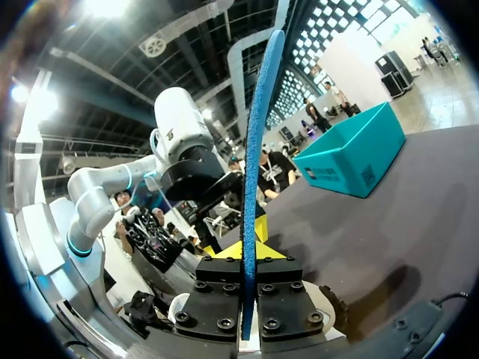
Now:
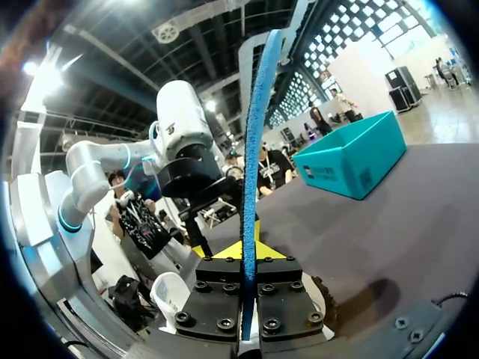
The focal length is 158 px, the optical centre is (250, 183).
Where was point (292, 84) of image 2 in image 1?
[284, 82]
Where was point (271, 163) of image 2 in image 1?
[273, 165]
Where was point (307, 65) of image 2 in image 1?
[296, 62]
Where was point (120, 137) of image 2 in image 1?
[120, 154]
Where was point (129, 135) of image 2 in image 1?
[128, 152]
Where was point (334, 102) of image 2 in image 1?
[328, 95]
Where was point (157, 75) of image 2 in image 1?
[150, 90]
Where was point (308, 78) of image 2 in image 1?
[300, 75]
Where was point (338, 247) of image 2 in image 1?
[346, 249]
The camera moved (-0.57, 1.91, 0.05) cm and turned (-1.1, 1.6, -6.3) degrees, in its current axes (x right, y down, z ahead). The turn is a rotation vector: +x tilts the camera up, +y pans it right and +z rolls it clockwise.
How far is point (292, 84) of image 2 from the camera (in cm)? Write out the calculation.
In image 1: (284, 82)
Lens distortion: too large to triangulate
Depth by eye ≈ 673.5 cm
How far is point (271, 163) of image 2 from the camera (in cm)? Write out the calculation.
In image 1: (273, 165)
Lens distortion: small
With the camera's turn undone = (273, 165) rotated by (1.1, -1.6, 6.3) degrees = (271, 164)
Shift in y = 164 − 163 = 1 px, too small to triangulate
Depth by eye ≈ 173.5 cm
